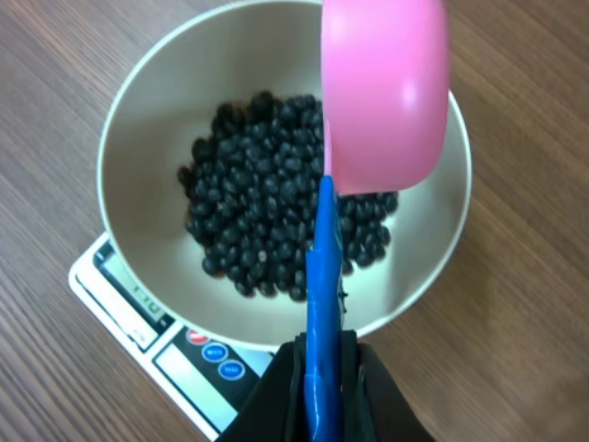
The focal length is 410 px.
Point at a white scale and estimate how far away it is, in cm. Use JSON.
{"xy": [204, 371], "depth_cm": 24.3}
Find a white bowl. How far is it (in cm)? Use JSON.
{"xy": [241, 51], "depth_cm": 22.1}
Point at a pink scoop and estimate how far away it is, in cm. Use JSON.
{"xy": [385, 31], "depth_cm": 10.6}
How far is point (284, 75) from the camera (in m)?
0.243
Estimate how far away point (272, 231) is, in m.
0.228
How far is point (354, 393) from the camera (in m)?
0.072
